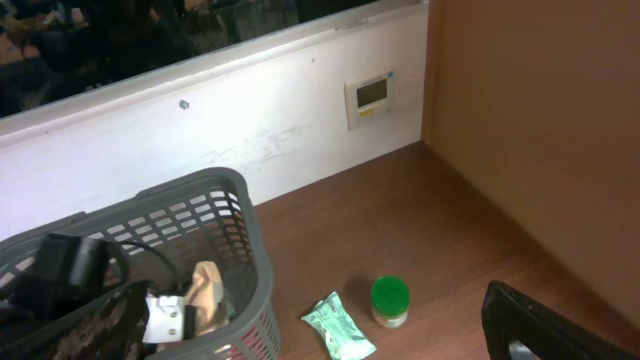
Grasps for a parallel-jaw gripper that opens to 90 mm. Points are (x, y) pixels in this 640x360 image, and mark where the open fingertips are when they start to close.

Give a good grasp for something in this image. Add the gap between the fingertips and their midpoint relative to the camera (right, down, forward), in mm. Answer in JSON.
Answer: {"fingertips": [[365, 298], [414, 304]], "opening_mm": 85, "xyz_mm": [129, 218, 575]}

